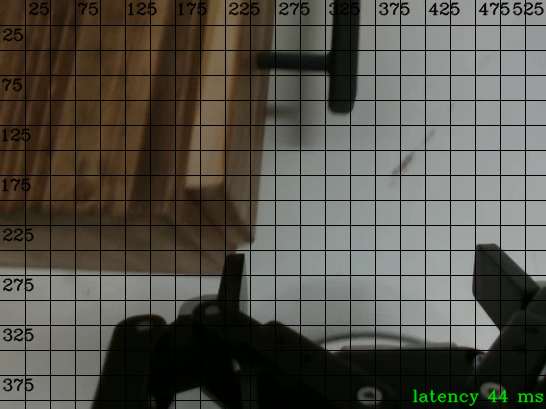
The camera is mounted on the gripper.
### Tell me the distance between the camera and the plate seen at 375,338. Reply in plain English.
The depth is 272 mm.

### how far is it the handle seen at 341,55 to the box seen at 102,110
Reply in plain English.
I get 135 mm.

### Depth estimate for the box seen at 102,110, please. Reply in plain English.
About 199 mm from the camera.

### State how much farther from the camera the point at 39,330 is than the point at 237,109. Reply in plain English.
The point at 39,330 is farther by 77 mm.

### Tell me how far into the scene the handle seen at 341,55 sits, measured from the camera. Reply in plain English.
Somewhere near 276 mm.

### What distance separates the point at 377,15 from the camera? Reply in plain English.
That's 357 mm.

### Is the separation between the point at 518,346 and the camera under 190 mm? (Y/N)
Y

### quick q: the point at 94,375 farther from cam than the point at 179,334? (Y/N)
Y

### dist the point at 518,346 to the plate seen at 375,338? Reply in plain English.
The distance is about 169 mm.

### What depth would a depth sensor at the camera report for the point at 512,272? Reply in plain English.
Estimated at 157 mm.

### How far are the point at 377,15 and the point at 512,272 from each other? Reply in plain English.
Just about 250 mm.

